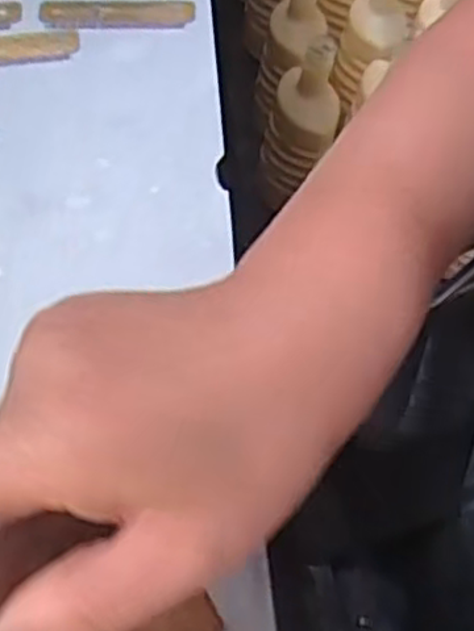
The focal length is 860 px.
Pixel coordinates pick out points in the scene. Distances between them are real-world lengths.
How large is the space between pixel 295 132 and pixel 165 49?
1.505 ft

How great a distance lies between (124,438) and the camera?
21.0 centimetres

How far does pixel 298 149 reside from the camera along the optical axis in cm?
94.9

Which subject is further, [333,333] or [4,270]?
[4,270]

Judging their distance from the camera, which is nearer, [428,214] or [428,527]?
[428,214]

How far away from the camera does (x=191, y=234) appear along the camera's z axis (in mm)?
438

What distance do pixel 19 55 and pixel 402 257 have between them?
31.7 cm

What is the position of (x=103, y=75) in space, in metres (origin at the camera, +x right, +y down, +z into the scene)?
(-0.078, -0.140, 0.486)

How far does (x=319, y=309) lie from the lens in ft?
0.791

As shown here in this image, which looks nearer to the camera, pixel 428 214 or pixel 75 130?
pixel 428 214

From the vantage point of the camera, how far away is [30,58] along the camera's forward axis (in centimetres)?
48.6

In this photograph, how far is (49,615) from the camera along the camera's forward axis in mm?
219

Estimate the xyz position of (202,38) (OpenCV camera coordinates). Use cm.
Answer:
(-2.1, -16.5, 49.7)

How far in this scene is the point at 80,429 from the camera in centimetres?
20.7

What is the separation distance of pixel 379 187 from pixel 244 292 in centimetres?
6.2

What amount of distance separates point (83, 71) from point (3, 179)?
0.087 metres

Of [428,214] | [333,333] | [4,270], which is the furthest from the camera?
[4,270]

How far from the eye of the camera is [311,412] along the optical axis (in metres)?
0.230

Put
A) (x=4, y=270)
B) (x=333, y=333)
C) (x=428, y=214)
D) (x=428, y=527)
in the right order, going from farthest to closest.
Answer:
1. (x=4, y=270)
2. (x=428, y=527)
3. (x=428, y=214)
4. (x=333, y=333)

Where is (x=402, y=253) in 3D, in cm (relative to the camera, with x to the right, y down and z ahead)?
(5.0, -1.9, 26.1)

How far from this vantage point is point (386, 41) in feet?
3.221
